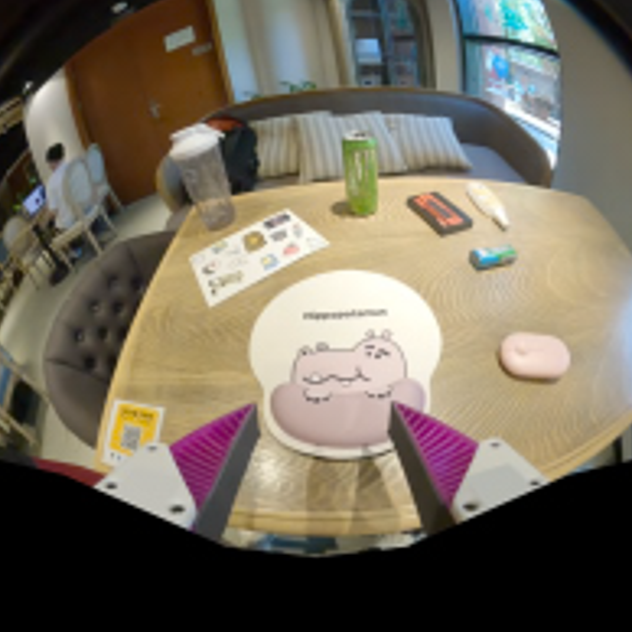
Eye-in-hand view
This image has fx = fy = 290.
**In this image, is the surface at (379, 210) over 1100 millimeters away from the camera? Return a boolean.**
False

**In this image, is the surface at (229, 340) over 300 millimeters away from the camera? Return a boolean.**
True

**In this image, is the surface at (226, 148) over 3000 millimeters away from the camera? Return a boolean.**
False

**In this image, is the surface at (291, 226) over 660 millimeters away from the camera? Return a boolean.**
False

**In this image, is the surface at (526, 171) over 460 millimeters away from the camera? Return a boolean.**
True

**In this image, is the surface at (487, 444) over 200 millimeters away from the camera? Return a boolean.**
False

